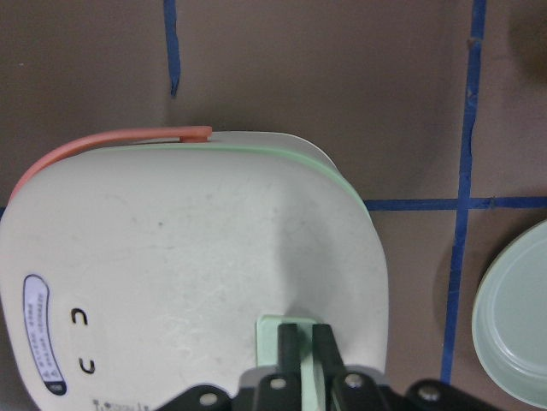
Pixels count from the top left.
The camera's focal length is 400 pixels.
Distance from camera: which is greater, the spot at <489, 312> or the spot at <85, 272>?
Answer: the spot at <489, 312>
Does the spot at <234, 20> lie farther from the camera than the button at <269, 329>? Yes or no?
Answer: yes
What distance separates the spot at <144, 269> from the camera?
Answer: 6.4 inches
For my depth test, please say which of the spot at <272, 388> and the spot at <254, 248> is the farther object.
Answer: the spot at <254, 248>
how far away is the spot at <336, 189> from the camera in this shot
Answer: 6.4 inches
how far is the button at <269, 329> from the spot at <489, 312> in real life
Answer: 10.6 inches
